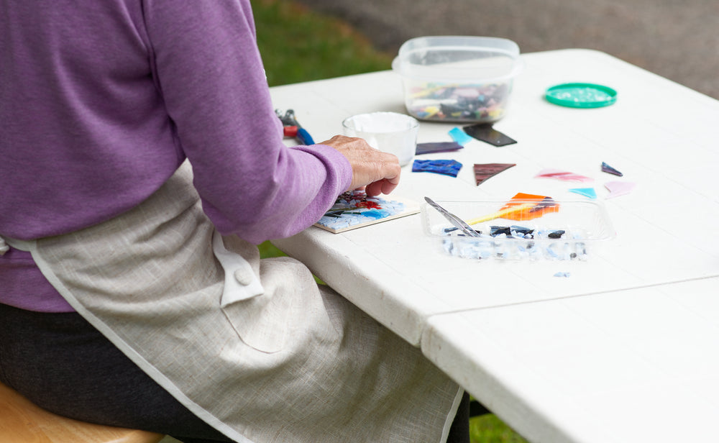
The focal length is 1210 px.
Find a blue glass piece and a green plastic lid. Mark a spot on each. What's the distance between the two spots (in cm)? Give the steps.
Blue glass piece: at (437, 167), depth ≈ 160.7 cm
Green plastic lid: at (581, 95), depth ≈ 186.5 cm
Gap in the image plane ≈ 26.8 cm
Depth gap = 186.5 - 160.7 = 25.8 cm
Total distance = √(gap in the image plane² + depth gap²) = √(26.8² + 25.8²) = 37.2 cm
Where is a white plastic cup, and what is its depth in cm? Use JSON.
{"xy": [386, 132], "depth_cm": 160.5}
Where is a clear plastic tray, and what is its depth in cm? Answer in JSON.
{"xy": [524, 240], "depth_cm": 139.0}
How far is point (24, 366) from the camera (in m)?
1.370
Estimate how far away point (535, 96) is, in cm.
188.5
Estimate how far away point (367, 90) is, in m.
1.924
